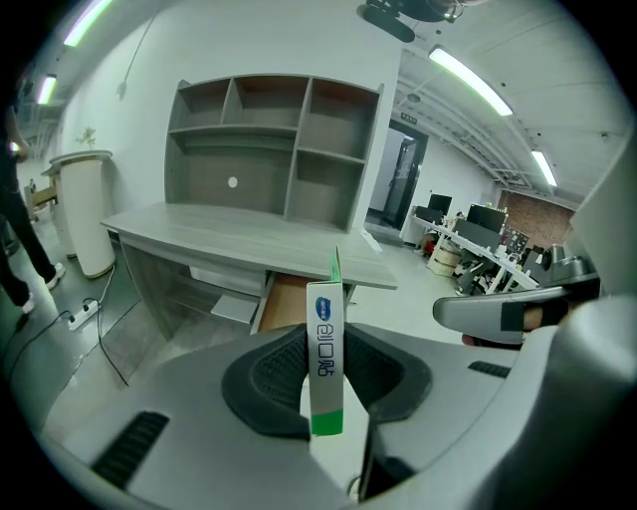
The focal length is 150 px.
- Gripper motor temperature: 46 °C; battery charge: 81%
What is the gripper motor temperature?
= 46 °C
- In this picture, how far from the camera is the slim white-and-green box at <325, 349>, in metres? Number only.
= 0.087
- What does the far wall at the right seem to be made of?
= Reddish-brown brick
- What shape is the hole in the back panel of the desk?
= The hole is round.
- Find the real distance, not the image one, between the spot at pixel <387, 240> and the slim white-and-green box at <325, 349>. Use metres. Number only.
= 3.592
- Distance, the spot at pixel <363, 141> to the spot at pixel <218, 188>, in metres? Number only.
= 0.668
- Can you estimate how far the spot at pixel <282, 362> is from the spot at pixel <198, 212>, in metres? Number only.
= 0.638
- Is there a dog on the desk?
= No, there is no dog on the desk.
